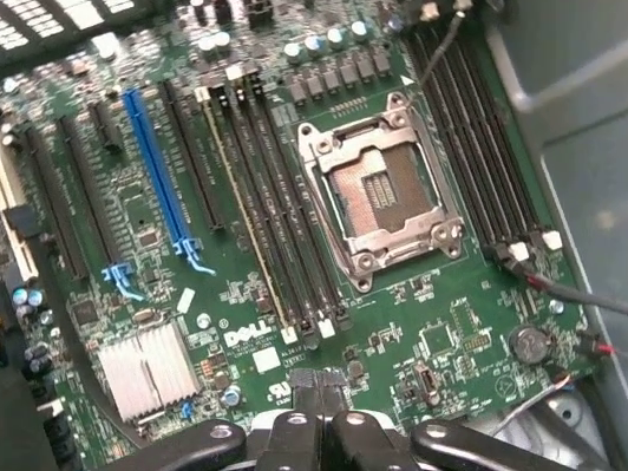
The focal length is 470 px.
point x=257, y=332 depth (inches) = 10.4
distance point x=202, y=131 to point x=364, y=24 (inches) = 4.4
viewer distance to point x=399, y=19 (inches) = 10.8
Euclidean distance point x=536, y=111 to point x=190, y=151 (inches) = 7.7
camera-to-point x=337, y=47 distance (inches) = 10.7
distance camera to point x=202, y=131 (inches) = 10.5
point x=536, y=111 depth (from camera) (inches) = 10.4
